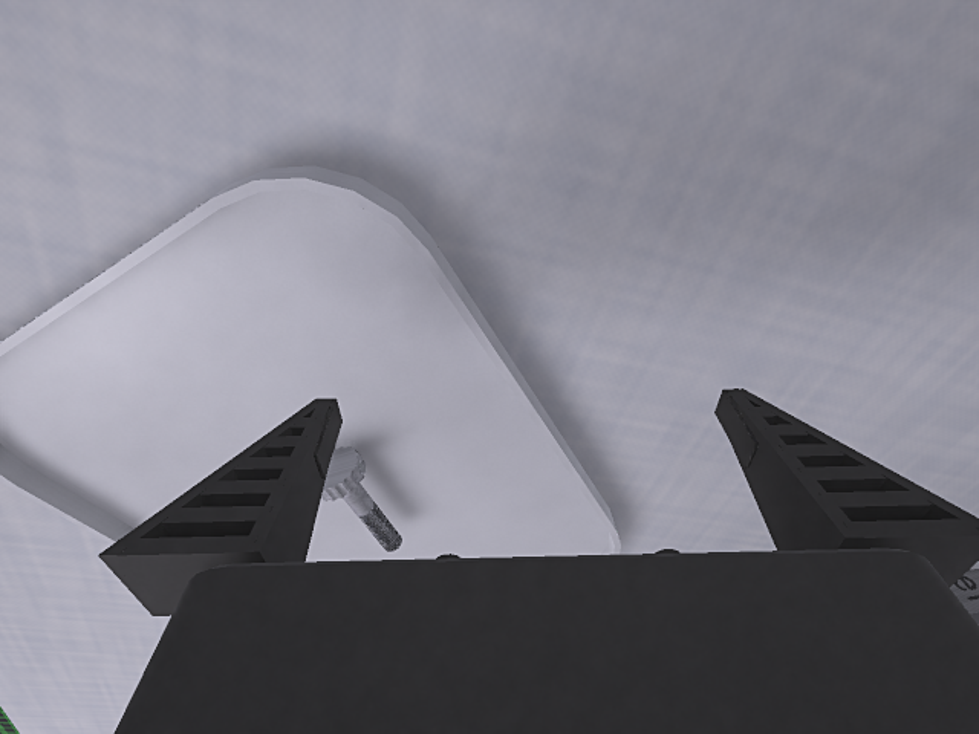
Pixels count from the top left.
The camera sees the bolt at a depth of 17.6 cm.
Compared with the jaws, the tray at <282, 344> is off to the left.
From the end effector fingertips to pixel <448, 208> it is 5.7 cm.
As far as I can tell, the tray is 15.1 cm from the camera.
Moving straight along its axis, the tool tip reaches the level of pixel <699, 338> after 3.9 cm.
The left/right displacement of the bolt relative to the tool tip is 5.6 cm to the left.
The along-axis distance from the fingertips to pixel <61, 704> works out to 1.9 cm.
